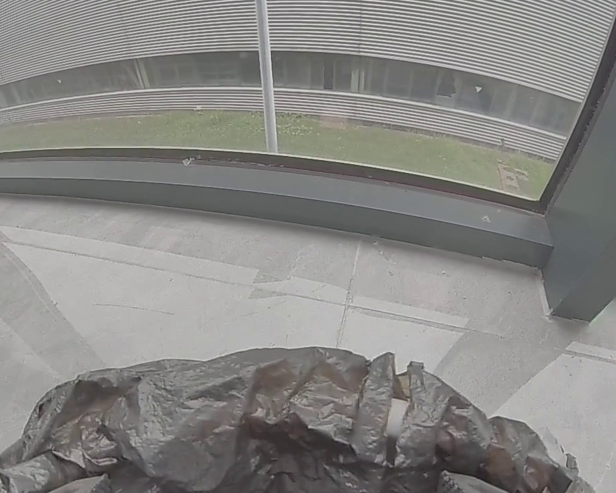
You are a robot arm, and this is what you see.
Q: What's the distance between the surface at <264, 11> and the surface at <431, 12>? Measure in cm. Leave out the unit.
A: 19.6
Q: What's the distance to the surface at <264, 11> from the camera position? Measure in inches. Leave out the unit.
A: 15.9
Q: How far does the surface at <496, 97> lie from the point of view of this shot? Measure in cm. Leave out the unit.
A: 41.4
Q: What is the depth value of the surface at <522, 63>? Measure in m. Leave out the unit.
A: 0.377
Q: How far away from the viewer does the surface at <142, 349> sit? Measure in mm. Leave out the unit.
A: 361
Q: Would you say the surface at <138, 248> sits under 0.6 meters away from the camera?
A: Yes
